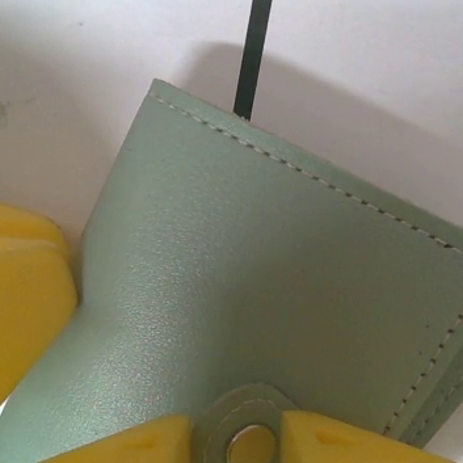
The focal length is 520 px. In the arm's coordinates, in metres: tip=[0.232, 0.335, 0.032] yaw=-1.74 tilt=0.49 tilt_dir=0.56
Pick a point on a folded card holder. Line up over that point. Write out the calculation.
Folded card holder: pixel (290, 282)
Where the gripper would land: (236, 439)
Gap right in the image ≈ 0.009 m
Gap up in the image ≈ 0.029 m
Image right, in the arm's axes = (cos(yaw), sin(yaw)) = (cos(-1.74), sin(-1.74)) = (-0.168, -0.986)
Image up, in the arm's axes = (-sin(yaw), cos(yaw)) = (0.986, -0.168)
Move = gap right × image right + gap up × image up = 0.009 × (-0.168, -0.986) + 0.029 × (0.986, -0.168) = (0.027, -0.014) m
Target = tip + move = (0.232, 0.335) + (0.027, -0.014) = (0.259, 0.321) m
Length of the move = √(0.027² + (-0.014)²) = 0.030 m
Lined up already (within 0.02 m)? 0.030 ≥ 0.02, so no
